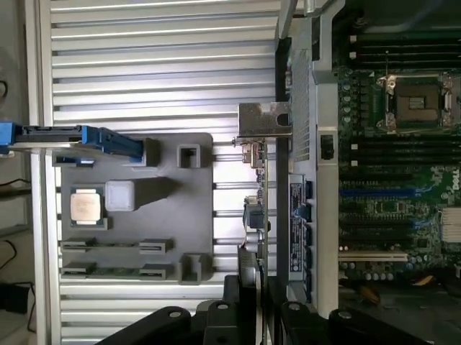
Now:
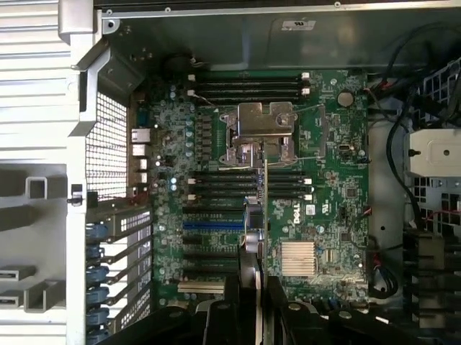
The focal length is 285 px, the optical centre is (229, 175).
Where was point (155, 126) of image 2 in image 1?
hidden
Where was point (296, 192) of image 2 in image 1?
[455, 158]
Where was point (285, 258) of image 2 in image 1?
[446, 224]
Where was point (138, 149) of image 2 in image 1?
hidden
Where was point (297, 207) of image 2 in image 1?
[457, 173]
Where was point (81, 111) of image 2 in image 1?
[313, 60]
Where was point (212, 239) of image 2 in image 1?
[368, 207]
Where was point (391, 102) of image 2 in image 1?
out of view
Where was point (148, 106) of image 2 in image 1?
hidden
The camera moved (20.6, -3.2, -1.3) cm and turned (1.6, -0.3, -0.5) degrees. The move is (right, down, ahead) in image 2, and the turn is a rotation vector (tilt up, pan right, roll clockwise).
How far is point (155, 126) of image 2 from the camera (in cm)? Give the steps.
Match in image 1: hidden, so can't triangulate
Estimated depth ~ 38.1 cm
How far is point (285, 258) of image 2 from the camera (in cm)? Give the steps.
Match in image 1: (446, 224)
Lens distortion: small
Corrected for the turn = (446, 224) rotated by (-1.6, 0.3, 0.5) degrees = (449, 234)
Shift in x = 449 - 285 = 164 px
Pixels from centre = 449 - 229 = 220 px
Depth = (focal length * move right - pixels from centre * move ahead) / shift = (285 * 20.6 - 220 * (-1.3)) / 164 = (5871 - (-286)) / 164 = 6157 / 164 = 37.5 cm
